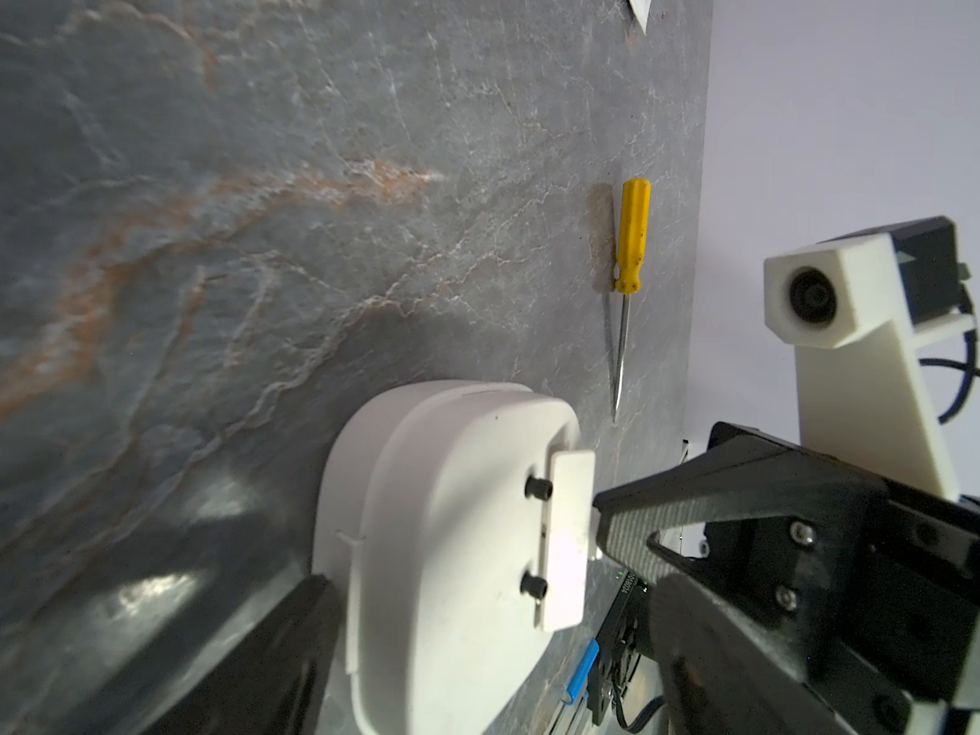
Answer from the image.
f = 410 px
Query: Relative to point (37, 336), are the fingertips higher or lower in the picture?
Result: Lower.
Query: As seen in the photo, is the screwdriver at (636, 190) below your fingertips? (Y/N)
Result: N.
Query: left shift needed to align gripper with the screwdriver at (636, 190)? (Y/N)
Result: N.
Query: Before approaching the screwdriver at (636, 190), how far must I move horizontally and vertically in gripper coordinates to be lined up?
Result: 9cm to the right, 6cm up.
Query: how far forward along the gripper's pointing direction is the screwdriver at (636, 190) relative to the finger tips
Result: Roughly 21cm.
